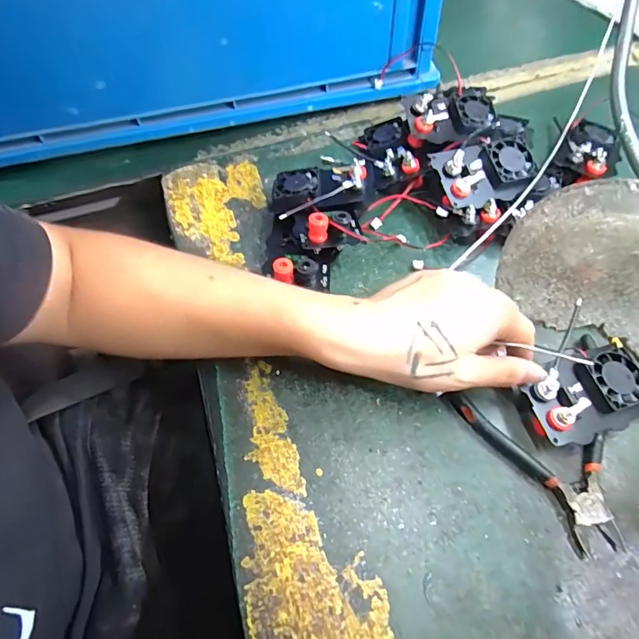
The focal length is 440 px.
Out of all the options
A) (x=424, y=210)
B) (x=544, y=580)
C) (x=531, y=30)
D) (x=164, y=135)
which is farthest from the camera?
(x=531, y=30)

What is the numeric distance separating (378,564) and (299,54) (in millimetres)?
538

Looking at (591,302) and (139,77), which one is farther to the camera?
(139,77)

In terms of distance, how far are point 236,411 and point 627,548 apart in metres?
0.273

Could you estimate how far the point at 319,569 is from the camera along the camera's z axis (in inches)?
11.05

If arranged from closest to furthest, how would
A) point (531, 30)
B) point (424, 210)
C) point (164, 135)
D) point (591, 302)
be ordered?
point (591, 302) < point (424, 210) < point (164, 135) < point (531, 30)

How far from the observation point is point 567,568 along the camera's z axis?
0.274 metres

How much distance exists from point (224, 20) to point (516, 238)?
39.1 cm

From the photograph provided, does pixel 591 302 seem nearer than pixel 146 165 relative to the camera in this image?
Yes

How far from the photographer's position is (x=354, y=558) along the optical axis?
28.3cm

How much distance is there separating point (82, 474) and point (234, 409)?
0.422 feet

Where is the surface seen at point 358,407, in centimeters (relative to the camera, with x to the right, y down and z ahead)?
(2.9, 6.5, 33.1)

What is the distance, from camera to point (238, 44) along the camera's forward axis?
504mm

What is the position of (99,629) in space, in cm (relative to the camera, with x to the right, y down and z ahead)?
(-15.7, 22.2, 31.7)

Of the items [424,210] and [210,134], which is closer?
[424,210]

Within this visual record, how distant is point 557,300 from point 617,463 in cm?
12.2

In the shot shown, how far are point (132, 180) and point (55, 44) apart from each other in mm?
149

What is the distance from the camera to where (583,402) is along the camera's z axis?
0.966ft

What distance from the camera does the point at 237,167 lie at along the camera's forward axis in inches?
17.92

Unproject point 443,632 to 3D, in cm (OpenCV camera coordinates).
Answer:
(7.4, 18.5, 26.2)

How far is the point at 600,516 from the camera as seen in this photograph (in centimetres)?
27.9

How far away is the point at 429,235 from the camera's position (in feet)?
1.331

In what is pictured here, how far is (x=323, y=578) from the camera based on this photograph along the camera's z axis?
0.278 meters
